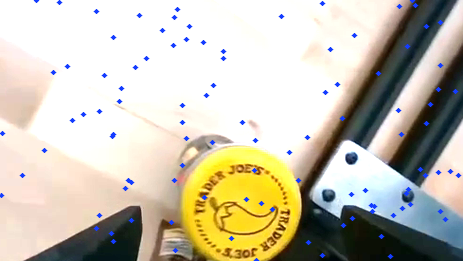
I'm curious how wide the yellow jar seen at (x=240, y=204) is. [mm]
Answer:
50 millimetres
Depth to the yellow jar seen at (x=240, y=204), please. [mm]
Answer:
124 millimetres
